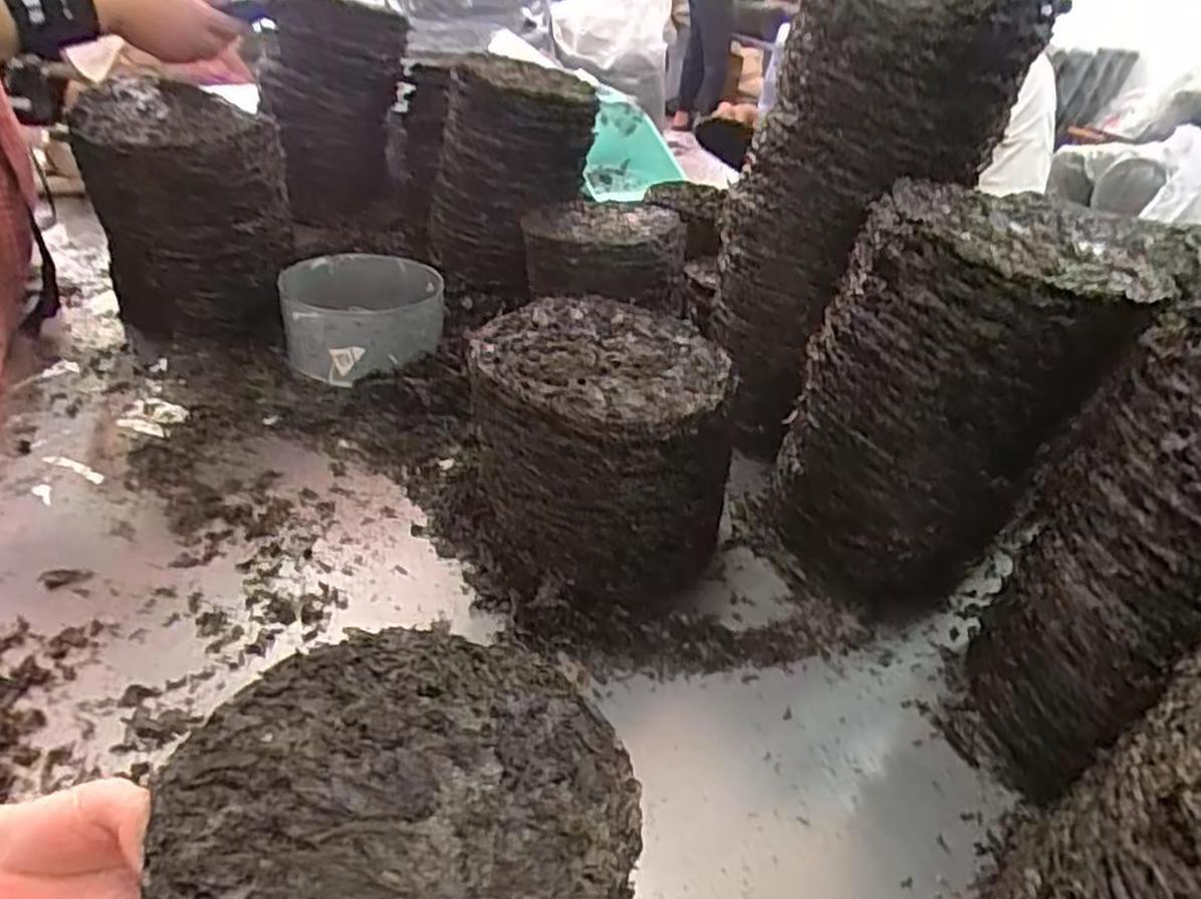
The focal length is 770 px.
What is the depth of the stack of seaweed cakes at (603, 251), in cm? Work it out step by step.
Endpoints: (523, 242), (685, 262)
Real size ≈ 21.1 cm
Size in the image = √((685 - 523)² + (262 - 242)²) = 163 px
Distance from the camera = focal length · real size / size in the image = 770 · 21.1 / 163 = 99.7 cm
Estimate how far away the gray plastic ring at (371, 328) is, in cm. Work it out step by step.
Endpoints: (281, 313), (444, 313)
Real size ≈ 19.2 cm
Size in the image = 444 - 281 = 163 px
Distance from the camera = focal length · real size / size in the image = 770 · 19.2 / 163 = 90.7 cm
